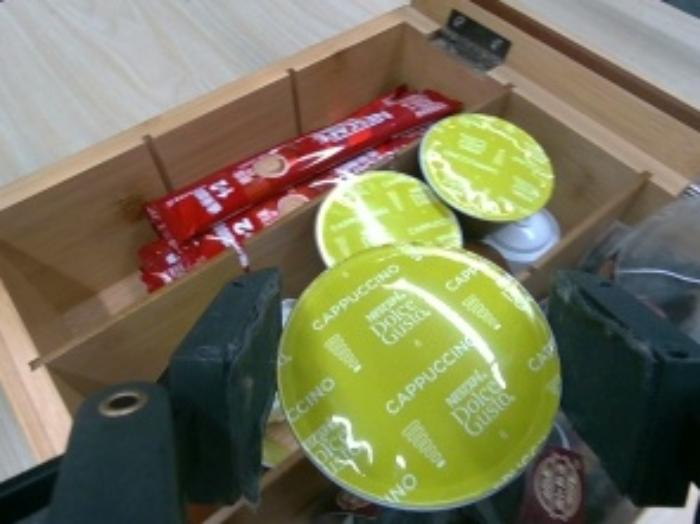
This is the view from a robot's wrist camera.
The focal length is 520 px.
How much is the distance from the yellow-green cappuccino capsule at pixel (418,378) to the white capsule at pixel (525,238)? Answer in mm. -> ~151 millimetres.
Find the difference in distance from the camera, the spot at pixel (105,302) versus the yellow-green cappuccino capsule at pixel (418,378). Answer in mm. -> ~159 millimetres.
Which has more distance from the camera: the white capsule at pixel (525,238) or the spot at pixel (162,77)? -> The spot at pixel (162,77).
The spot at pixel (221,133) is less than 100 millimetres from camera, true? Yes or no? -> No.
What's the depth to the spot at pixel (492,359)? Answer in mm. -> ~85 millimetres.
